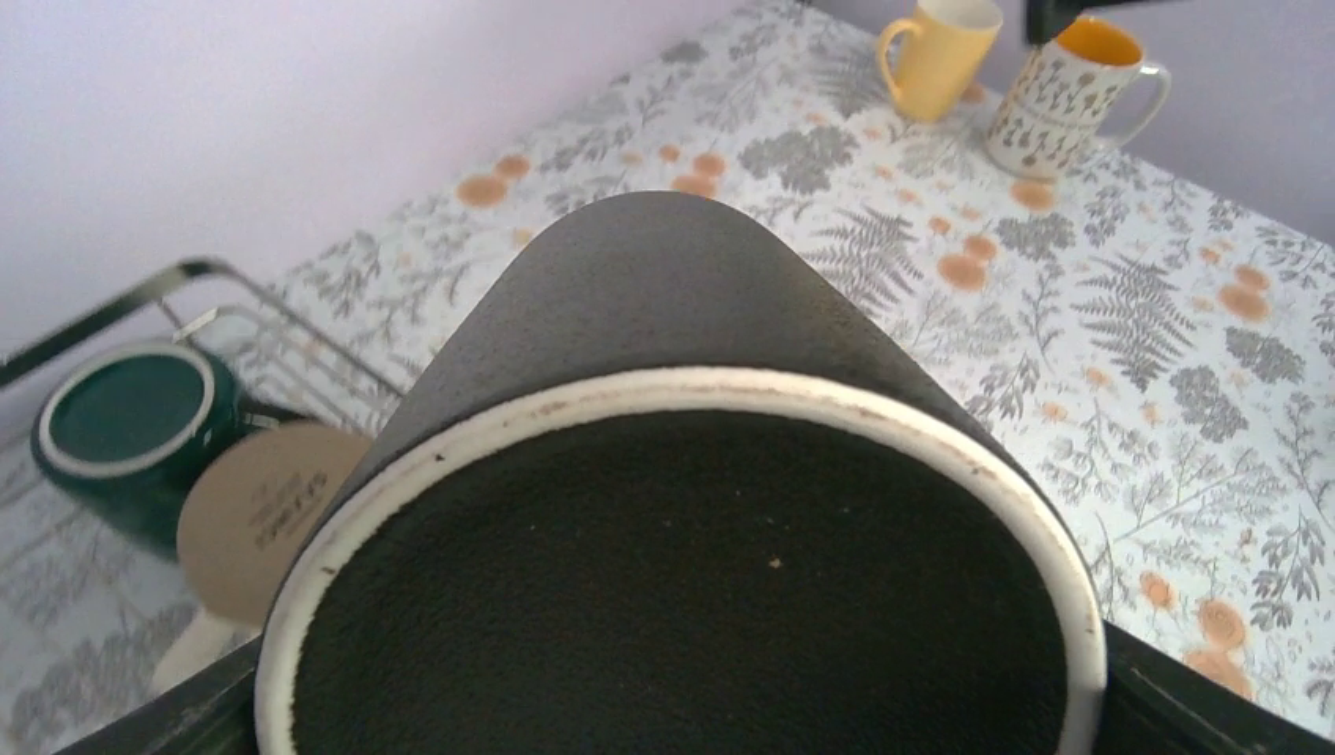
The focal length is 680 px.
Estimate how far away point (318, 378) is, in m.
0.453
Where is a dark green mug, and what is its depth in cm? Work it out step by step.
Pixel: (140, 417)
Endpoints: (92, 508), (188, 347)
Apparent size = sqrt((188 - 92)^2 + (508 - 347)^2) = 187 px
Physical size: about 7.9 cm
Distance = focal length * physical size / apparent size = 680 * 7.9 / 187 = 28.7 cm
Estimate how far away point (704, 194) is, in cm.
60.1
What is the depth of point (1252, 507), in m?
0.464
